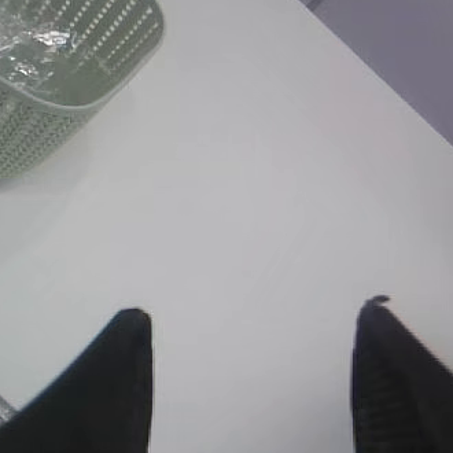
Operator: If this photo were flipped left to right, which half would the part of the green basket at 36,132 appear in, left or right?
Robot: Right
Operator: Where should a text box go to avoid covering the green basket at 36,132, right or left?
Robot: Right
